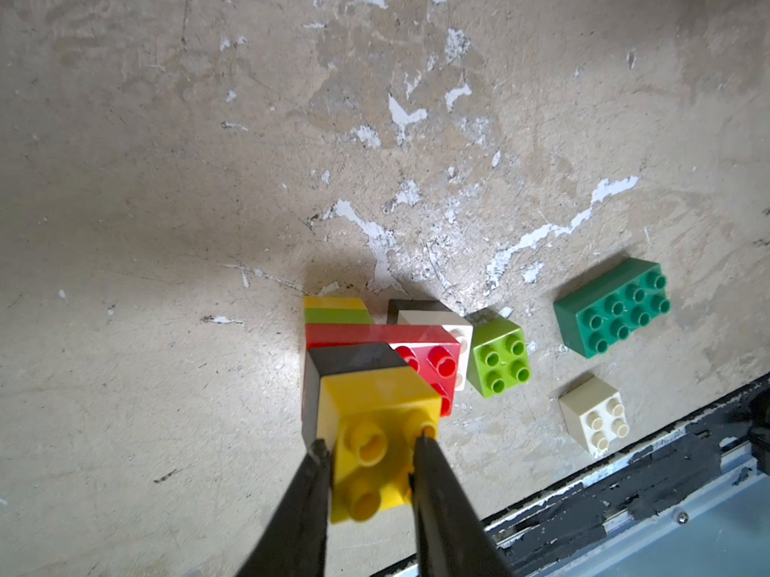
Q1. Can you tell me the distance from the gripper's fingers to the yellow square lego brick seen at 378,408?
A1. around 0.017 m

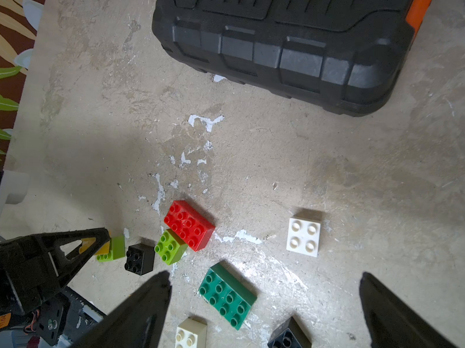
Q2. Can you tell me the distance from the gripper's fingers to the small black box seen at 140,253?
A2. around 0.253 m

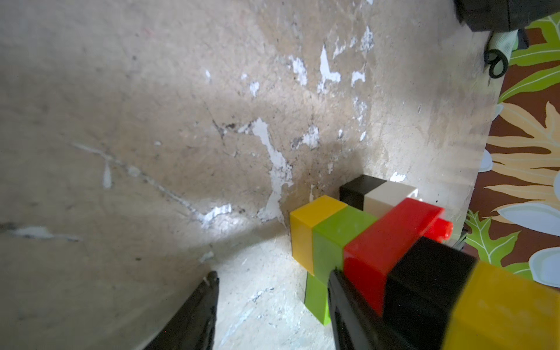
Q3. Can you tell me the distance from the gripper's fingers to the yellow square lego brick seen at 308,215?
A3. around 0.036 m

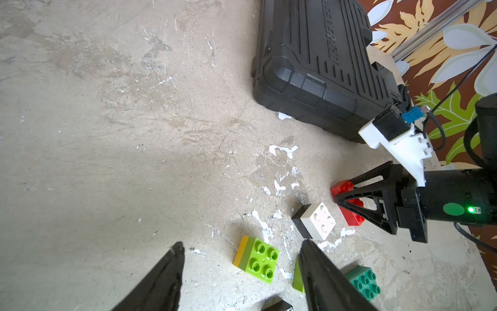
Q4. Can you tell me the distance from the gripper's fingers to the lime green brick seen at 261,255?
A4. around 0.098 m

